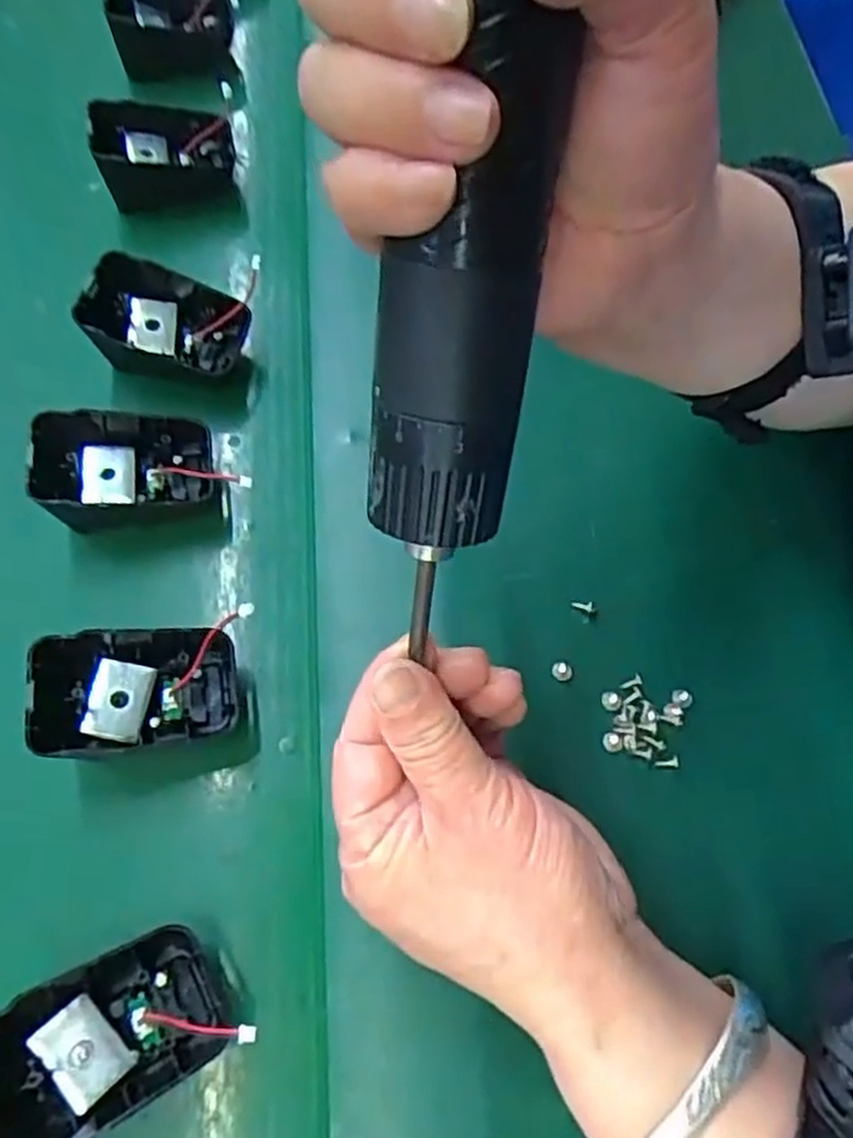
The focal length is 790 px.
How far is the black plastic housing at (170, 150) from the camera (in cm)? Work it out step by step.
Opposite edges: (90, 151), (235, 151)
Actual size ≈ 7.4 cm
Size in pixels = 235 - 90 = 145 px
Distance from the camera = focal length * actual size / size in pixels = 790 * 7.4 / 145 = 40.3 cm
